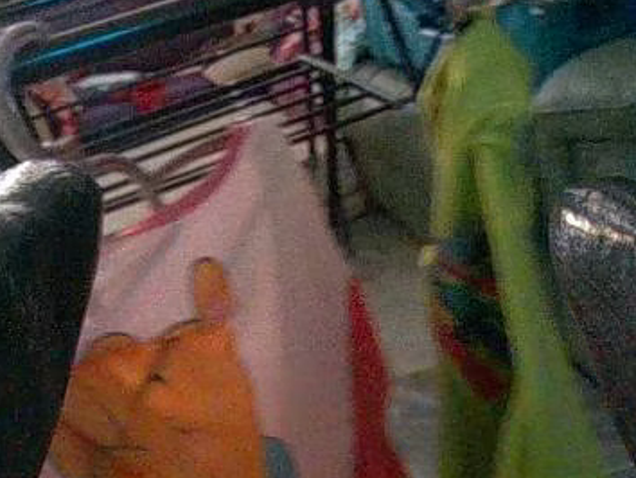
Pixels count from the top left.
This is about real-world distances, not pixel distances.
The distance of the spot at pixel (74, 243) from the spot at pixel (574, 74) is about 0.946 m.
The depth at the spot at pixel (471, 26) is 0.453 m.
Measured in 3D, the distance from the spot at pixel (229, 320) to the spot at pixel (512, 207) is 0.174 m.
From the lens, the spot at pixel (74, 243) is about 0.087 m away.
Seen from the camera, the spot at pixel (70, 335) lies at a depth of 0.086 m.
